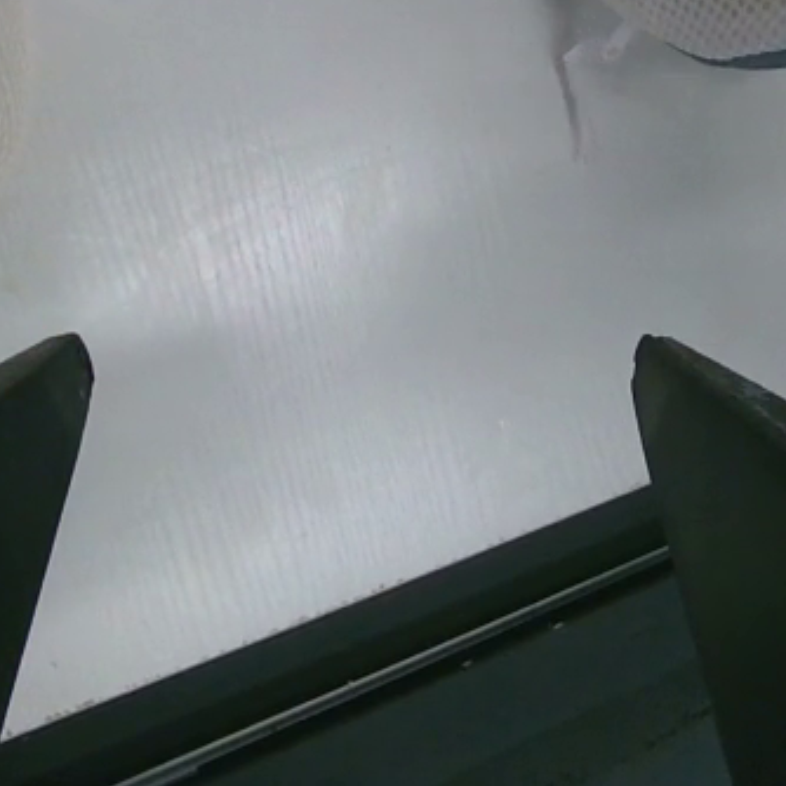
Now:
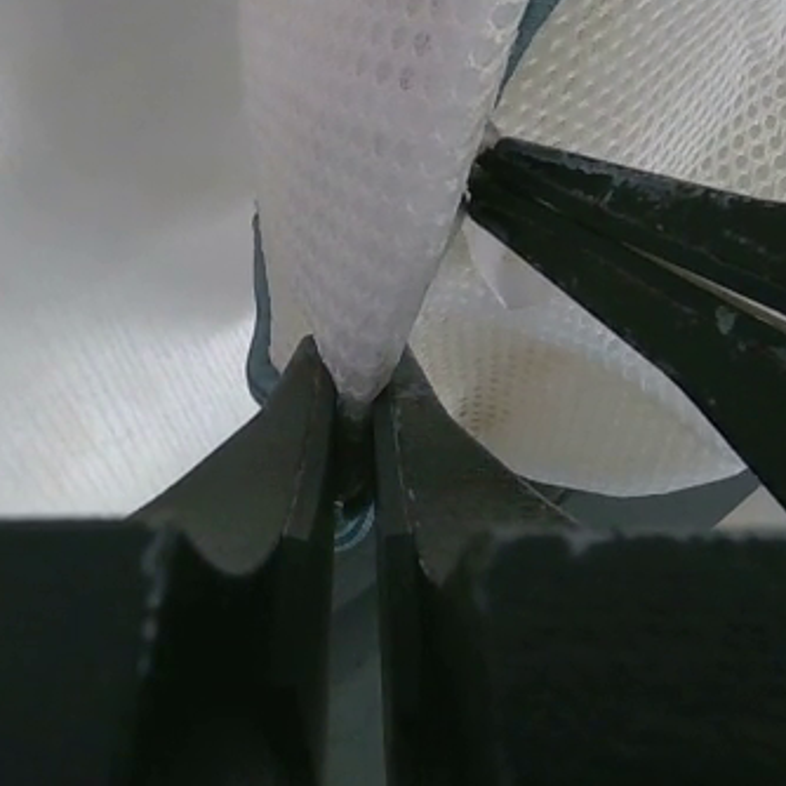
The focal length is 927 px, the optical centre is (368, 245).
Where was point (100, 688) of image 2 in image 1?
on the gripper
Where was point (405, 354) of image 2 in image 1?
moved
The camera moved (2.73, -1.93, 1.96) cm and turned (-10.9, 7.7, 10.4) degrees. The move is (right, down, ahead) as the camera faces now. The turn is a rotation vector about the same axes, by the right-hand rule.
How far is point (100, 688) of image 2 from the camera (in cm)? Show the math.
Same point in image 1: it moves with the camera, so can't triangulate
Depth by eye ≈ 3.1 cm
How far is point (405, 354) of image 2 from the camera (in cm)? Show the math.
Same point in image 1: it moved, so can't triangulate
Depth by eye ≈ 12.9 cm
